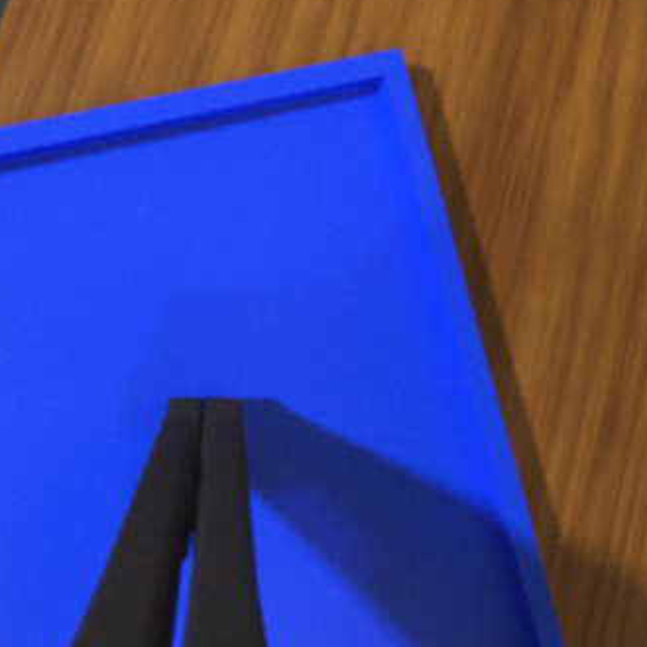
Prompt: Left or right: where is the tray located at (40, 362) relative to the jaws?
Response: left

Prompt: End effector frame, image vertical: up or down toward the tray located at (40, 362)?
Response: up

